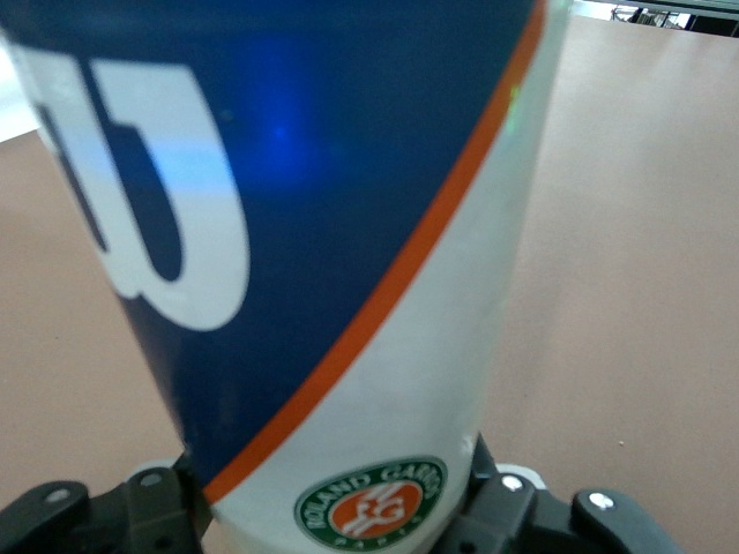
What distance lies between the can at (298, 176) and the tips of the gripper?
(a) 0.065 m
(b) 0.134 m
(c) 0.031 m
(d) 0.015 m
b
